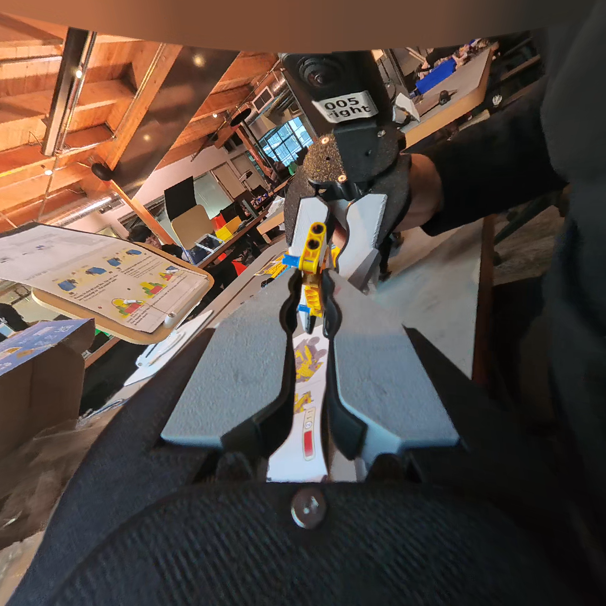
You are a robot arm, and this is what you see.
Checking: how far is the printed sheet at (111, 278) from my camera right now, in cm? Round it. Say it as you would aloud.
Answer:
sixty-three centimetres
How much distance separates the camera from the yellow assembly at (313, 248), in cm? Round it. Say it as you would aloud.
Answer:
thirteen centimetres
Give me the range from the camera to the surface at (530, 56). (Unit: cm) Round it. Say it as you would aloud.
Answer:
one hundred ninety-two centimetres
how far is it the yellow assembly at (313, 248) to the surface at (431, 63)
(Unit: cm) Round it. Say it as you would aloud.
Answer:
three hundred sixty-eight centimetres
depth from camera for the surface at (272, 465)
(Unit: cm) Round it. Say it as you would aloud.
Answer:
twenty-one centimetres
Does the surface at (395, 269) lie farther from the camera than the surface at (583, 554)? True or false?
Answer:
true
